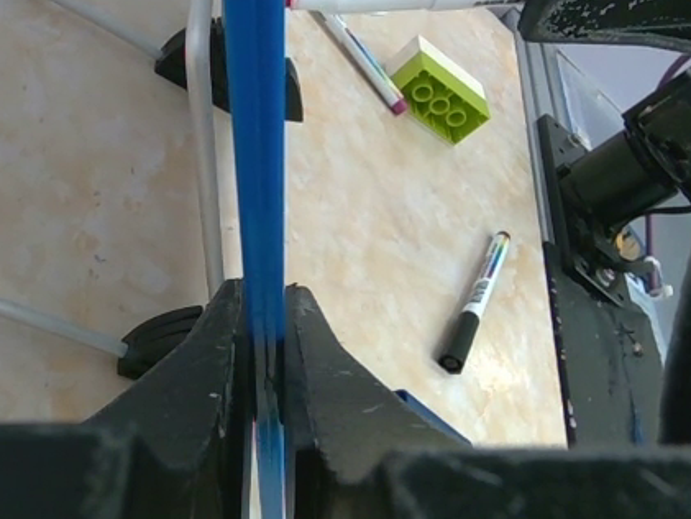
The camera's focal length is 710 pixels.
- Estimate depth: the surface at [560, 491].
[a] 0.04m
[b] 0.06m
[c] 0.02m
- [a]
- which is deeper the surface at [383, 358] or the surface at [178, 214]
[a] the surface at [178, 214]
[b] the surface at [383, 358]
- [b]
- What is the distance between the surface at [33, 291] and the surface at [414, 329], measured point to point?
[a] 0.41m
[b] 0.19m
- [b]
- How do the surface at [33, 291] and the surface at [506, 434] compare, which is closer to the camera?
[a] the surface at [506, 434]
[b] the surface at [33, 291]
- [b]
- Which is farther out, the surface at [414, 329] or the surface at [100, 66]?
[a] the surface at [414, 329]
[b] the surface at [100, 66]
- [a]
